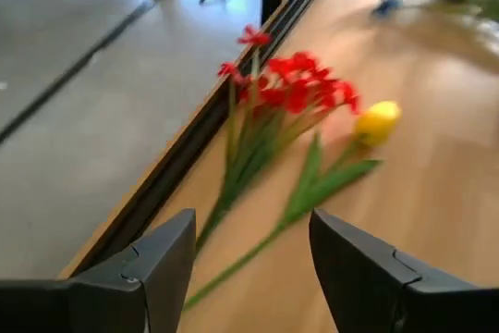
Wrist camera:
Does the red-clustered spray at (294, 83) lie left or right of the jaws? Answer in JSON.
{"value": "right"}

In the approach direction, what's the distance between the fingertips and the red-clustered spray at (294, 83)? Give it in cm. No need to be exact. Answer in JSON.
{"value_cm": 21}

